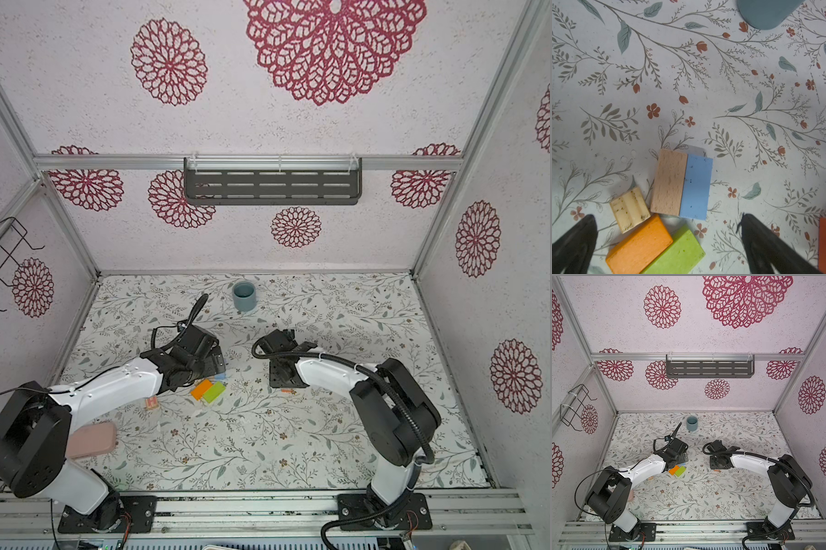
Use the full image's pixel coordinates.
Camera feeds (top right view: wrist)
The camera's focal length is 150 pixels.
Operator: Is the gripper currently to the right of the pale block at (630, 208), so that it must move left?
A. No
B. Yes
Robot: B
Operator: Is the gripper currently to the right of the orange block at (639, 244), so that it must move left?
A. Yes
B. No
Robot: A
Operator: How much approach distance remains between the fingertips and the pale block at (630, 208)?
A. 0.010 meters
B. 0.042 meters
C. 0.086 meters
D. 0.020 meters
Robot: B
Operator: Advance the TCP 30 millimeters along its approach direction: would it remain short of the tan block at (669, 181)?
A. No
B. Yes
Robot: B
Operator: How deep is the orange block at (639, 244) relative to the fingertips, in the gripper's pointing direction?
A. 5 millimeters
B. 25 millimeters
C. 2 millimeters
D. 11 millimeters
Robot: B
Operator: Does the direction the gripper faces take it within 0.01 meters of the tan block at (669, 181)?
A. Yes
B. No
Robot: B
